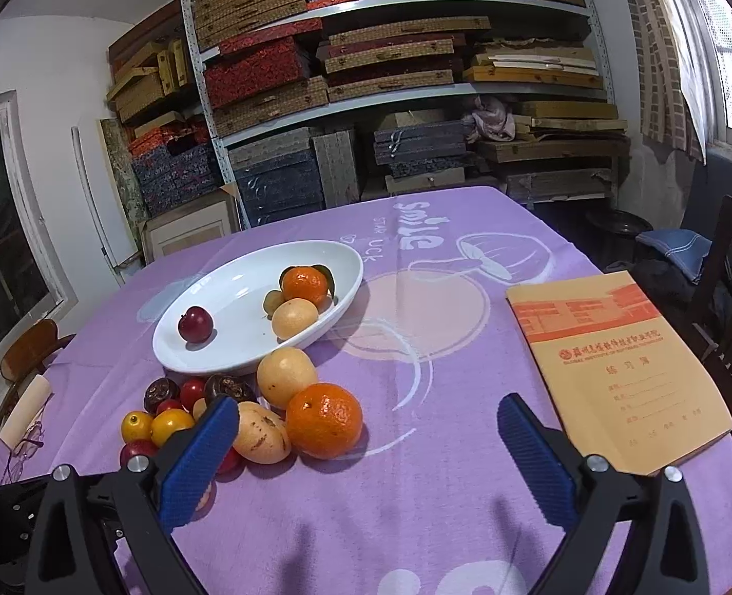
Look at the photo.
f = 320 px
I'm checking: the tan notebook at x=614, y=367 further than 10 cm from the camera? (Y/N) Y
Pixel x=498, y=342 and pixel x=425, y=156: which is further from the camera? pixel x=425, y=156
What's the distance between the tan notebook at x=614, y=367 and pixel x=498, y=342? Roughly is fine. 10 cm
